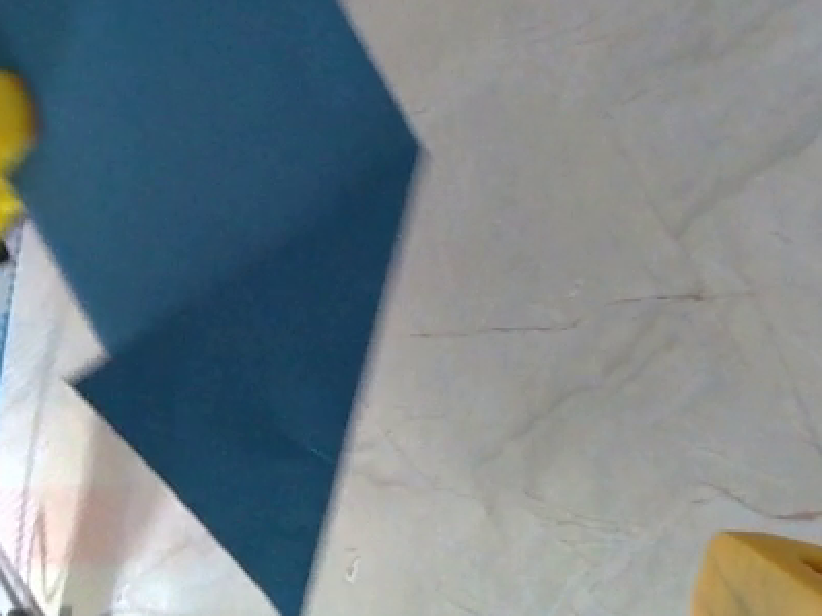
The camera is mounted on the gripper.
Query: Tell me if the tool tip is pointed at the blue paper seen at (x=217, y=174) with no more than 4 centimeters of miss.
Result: yes
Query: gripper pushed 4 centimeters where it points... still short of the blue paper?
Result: yes
